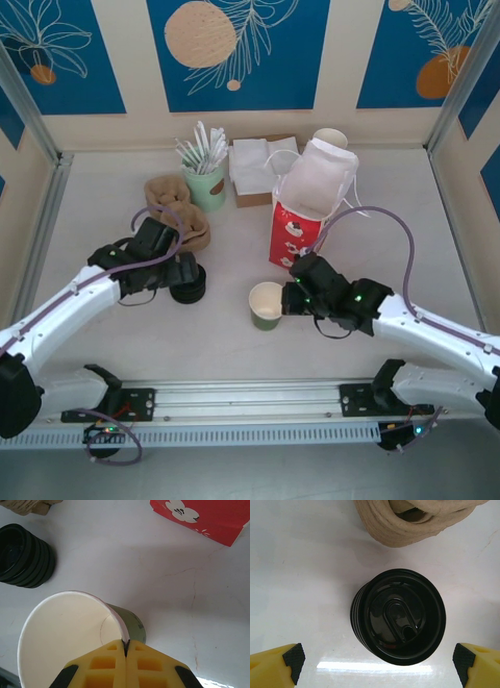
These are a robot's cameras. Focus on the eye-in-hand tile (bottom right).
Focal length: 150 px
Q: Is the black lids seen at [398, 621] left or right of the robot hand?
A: Right
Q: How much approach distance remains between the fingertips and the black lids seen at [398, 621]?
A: 63 millimeters
